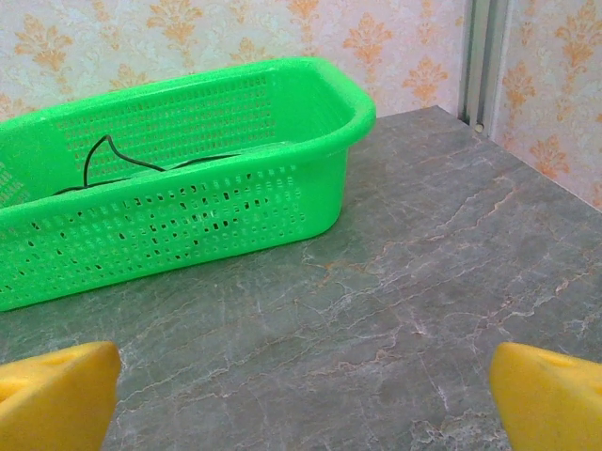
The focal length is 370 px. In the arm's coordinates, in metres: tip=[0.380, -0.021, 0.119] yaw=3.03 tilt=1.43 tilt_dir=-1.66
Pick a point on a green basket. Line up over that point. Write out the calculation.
Green basket: at (188, 221)
Spot straight below the gripper: below the picture
Offset right in the picture ≈ -0.091 m
Offset up in the picture ≈ 0.153 m
Picture right, in the arm's axes = (cos(yaw), sin(yaw)) = (cos(3.03), sin(3.03)) = (-0.994, 0.111)
Picture up, in the arm's axes = (-sin(yaw), cos(yaw)) = (-0.111, -0.994)
Move = offset right * picture right + offset up * picture up = -0.091 * (-0.994, 0.111) + 0.153 * (-0.111, -0.994) = (0.073, -0.162) m
Target = tip + move = (0.380, -0.021) + (0.073, -0.162) = (0.453, -0.183) m
Length of the move = sqrt(0.073^2 + (-0.162)^2) = 0.178 m
Lined up before the move (within 0.02 m)? 0.178 >= 0.02, so no
